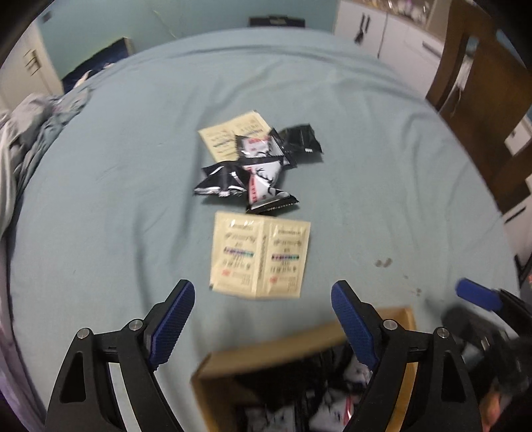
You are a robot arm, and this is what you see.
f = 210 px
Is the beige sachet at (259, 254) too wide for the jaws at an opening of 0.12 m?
no

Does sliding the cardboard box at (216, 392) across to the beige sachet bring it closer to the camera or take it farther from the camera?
farther

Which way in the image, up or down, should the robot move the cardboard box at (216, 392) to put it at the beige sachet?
up

